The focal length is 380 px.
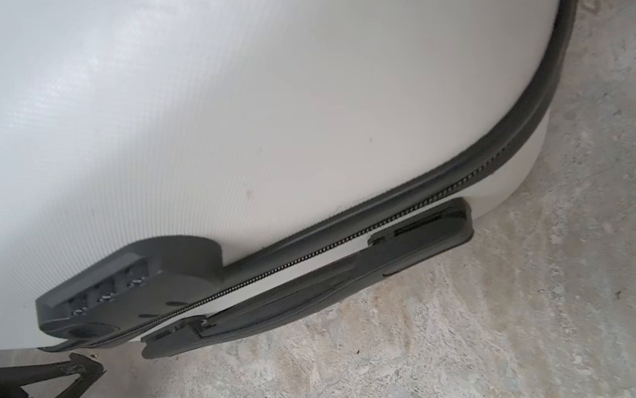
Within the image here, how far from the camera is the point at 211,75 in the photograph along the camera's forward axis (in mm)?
79

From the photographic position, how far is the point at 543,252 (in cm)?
19.8

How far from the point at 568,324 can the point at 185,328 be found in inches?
7.94

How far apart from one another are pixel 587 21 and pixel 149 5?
0.238 metres

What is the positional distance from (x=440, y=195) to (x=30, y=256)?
0.125 metres

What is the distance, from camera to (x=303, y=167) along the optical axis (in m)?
0.104

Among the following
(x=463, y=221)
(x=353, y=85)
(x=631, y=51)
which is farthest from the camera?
(x=631, y=51)

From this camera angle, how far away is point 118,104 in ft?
0.265

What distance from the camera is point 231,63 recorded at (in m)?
0.077

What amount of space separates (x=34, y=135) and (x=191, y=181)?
0.101ft

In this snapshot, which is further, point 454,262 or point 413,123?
point 454,262

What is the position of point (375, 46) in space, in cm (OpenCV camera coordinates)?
(1.2, -2.7, 8.1)

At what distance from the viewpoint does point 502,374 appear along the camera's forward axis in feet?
0.628

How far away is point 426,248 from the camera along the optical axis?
0.531ft

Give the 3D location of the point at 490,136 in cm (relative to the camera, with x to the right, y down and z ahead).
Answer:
(5.2, -1.6, 11.5)

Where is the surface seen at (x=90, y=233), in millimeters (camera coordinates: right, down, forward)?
(-61, 10, 108)

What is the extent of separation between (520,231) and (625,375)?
83 millimetres

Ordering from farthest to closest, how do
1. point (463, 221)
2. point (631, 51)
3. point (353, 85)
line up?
point (631, 51) > point (463, 221) > point (353, 85)

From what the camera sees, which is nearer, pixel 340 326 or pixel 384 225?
pixel 384 225

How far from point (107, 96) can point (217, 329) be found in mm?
145

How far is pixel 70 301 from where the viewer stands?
127mm

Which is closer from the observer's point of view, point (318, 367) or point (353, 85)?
point (353, 85)

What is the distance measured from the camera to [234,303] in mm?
183
